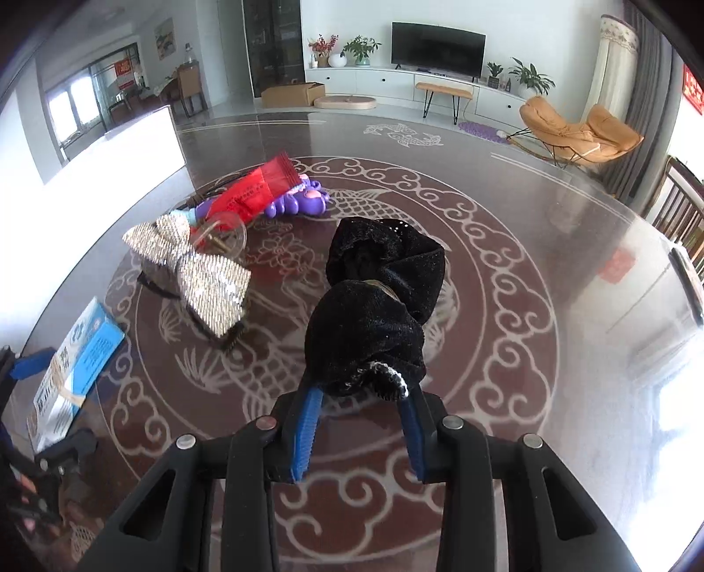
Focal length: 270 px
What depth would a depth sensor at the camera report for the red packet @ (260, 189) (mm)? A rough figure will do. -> 150
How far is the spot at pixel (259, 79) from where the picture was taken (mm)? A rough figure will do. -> 2273
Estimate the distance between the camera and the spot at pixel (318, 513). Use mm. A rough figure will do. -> 86
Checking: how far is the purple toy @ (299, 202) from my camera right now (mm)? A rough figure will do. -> 183
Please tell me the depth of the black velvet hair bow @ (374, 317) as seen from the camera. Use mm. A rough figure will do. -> 91
